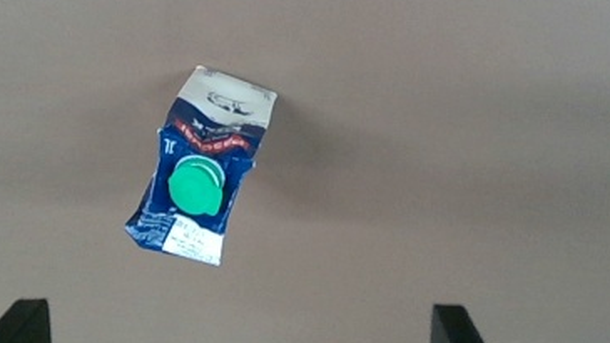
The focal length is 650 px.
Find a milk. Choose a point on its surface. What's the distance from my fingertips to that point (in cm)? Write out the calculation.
Where the fingertips would meet: pixel (247, 320), depth ≈ 16.4 cm
Milk: pixel (199, 183), depth ≈ 38.3 cm
Forward = object depth − fingertip depth = 38.3 − 16.4 = 21.9 cm
Right of the fingertips ≈ -4.2 cm
Down from the fingertips ≈ -0.2 cm
Distance = √(forward² + right² + down²) = √(21.9² + (-4.2)² + (-0.2)²) = 22.3 cm
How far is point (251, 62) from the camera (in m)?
0.57
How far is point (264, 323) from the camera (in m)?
0.62
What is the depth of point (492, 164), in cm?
58.0
